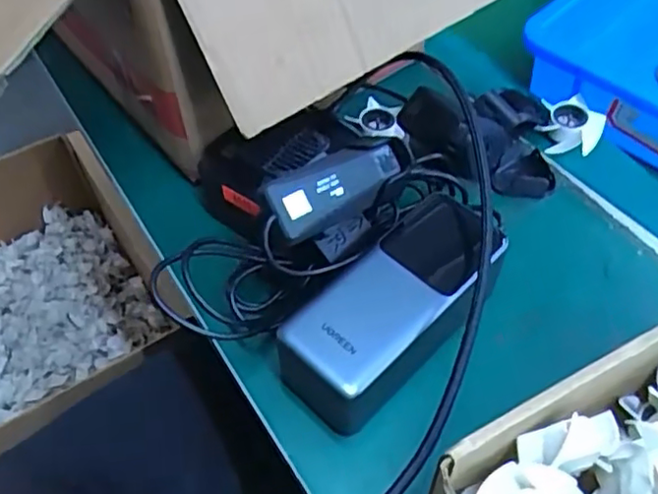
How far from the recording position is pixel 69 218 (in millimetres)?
1045

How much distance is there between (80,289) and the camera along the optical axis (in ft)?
3.23

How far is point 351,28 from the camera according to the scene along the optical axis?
15.68 inches

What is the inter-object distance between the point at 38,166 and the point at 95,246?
0.482 feet

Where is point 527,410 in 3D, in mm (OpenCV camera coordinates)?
(81, 67, 264)

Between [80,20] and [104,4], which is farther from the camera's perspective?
[80,20]

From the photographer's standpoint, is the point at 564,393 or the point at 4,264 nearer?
the point at 564,393

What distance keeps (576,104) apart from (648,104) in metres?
0.04

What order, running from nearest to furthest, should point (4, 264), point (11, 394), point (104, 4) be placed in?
point (104, 4) → point (11, 394) → point (4, 264)

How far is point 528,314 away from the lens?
0.40 meters

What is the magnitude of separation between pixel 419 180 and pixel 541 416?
0.497 feet

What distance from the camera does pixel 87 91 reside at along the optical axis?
1.566 ft

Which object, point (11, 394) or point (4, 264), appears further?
point (4, 264)

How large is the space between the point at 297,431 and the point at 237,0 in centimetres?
22.9

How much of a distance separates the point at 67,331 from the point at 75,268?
4.62 inches

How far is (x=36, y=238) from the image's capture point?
3.381 ft

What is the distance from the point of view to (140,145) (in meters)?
0.49

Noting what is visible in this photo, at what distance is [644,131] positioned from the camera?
0.42m

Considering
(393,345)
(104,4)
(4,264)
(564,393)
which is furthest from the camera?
(4,264)

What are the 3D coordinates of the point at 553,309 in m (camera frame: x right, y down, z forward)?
(0.137, 0.038, 0.395)

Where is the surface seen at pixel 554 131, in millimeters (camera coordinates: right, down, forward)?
(151, -77, 433)

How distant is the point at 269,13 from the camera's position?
0.36 m
